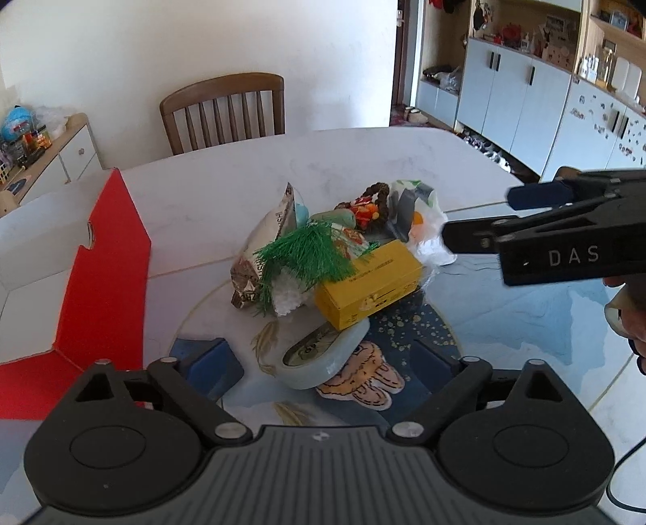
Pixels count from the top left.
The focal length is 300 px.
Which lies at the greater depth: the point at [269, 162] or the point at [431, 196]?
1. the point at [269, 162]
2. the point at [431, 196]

1. the point at [269, 162]

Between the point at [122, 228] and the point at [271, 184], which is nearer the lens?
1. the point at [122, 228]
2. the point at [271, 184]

1. the point at [122, 228]

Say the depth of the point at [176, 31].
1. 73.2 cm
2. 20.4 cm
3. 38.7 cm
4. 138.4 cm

1. 73.2 cm

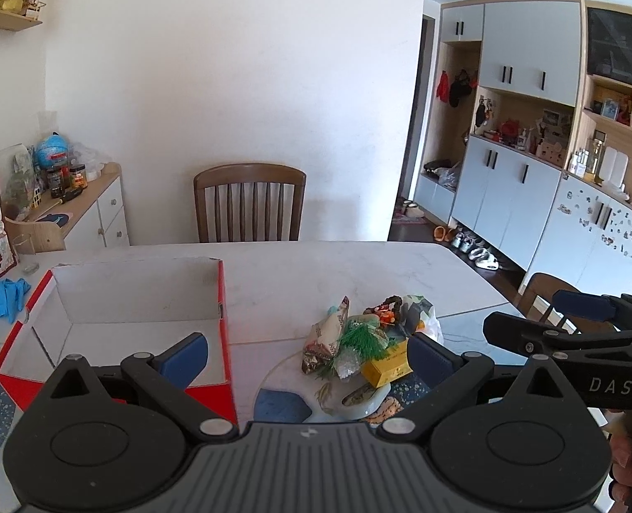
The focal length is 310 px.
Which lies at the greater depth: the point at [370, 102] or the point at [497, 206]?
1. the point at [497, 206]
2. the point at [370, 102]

1. the point at [497, 206]

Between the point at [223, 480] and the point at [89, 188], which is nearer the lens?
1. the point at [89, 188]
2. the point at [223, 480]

2. the point at [223, 480]

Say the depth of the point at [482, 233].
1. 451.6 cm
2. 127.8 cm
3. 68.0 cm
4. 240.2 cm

4. 240.2 cm

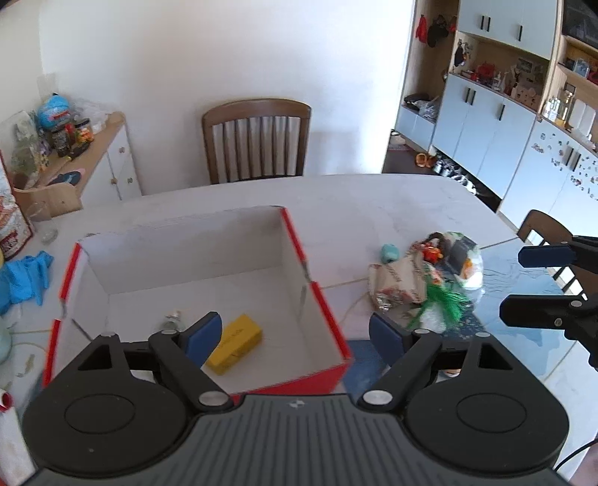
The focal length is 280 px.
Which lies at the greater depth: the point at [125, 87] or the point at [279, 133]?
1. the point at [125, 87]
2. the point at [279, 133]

2. the point at [279, 133]

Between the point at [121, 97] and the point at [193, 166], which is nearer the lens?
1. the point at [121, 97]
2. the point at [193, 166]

1. the point at [121, 97]

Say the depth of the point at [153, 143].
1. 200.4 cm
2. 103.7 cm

2. 103.7 cm

